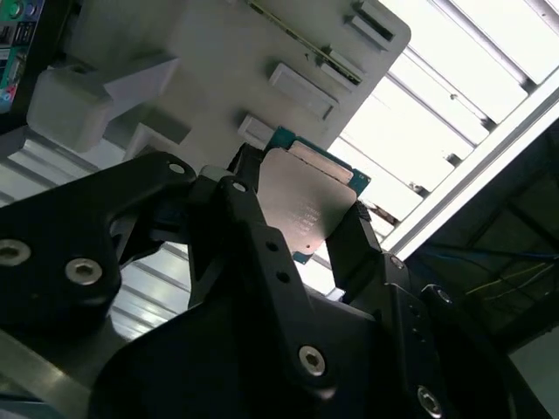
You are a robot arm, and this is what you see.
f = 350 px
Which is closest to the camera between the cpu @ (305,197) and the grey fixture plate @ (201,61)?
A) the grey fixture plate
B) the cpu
B
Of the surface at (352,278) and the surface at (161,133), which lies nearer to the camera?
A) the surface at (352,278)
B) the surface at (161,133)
A
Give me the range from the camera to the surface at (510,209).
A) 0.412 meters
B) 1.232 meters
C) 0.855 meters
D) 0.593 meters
B
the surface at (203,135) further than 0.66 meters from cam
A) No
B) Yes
A
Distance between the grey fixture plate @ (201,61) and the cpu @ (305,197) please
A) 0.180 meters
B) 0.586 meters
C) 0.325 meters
A
